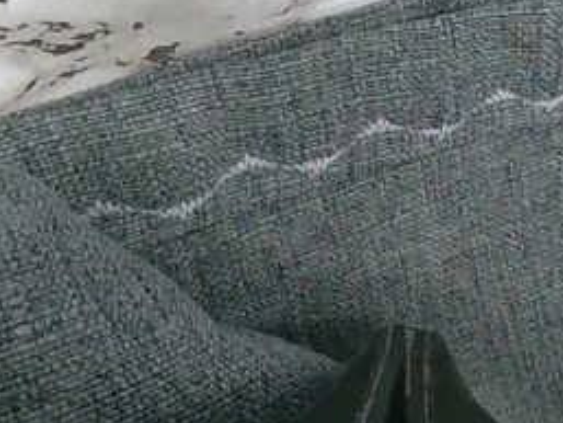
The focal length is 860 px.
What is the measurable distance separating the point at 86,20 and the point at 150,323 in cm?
4.4

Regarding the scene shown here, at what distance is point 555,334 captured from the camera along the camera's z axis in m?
0.171

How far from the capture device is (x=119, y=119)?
13.1cm

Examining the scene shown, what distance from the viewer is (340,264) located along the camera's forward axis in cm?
14.9

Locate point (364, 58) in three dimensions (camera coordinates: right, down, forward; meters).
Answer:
(0.014, -0.025, 0.140)

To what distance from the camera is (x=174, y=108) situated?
13.3cm

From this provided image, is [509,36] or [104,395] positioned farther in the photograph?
[509,36]

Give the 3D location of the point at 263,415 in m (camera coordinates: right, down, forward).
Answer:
(-0.002, 0.031, 0.131)

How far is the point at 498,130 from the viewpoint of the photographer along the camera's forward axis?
0.503 feet

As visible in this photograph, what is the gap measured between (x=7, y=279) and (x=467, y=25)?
0.270 feet

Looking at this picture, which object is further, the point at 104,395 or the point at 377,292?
the point at 377,292

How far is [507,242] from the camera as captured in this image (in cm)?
16.0

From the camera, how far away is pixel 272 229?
0.469 ft

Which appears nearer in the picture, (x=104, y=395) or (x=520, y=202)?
(x=104, y=395)

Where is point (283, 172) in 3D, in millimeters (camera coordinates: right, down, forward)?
(1, -6, 141)

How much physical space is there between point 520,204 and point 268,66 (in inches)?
2.23

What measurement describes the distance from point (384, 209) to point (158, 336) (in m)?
0.046

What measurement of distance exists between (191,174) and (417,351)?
1.73 inches

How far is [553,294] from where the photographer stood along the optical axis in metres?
0.168

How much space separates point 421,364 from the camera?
0.123 metres
